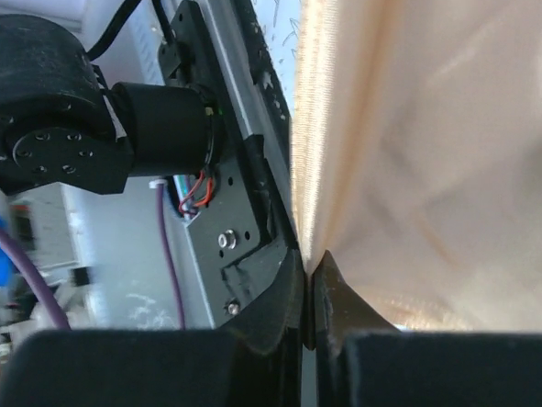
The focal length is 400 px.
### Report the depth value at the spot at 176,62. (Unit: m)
It's 0.315 m away.

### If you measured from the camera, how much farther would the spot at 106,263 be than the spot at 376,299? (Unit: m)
Estimated 0.385 m.

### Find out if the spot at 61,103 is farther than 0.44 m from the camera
no

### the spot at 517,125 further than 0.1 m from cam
yes

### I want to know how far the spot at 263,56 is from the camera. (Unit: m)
The spot at 263,56 sits about 0.255 m away.

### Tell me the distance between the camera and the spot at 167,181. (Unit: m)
0.377 m from the camera.

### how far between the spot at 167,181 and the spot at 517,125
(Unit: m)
I'd say 0.300 m.

